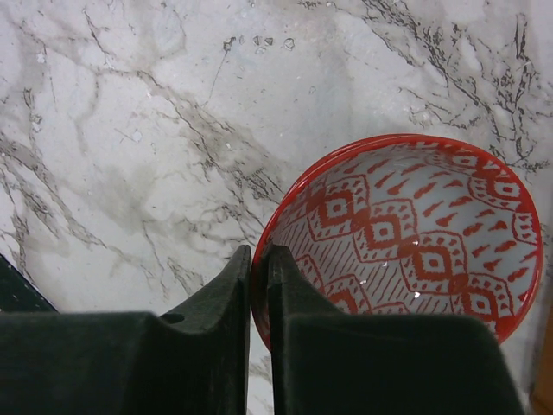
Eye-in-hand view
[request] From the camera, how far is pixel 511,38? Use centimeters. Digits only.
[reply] 16.8
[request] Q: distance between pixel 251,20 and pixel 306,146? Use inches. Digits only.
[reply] 3.0
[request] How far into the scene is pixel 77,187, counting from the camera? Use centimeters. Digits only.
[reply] 24.3
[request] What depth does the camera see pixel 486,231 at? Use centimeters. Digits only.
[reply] 15.7
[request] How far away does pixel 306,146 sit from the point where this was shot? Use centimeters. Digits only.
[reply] 20.3
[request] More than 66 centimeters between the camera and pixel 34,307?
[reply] No.
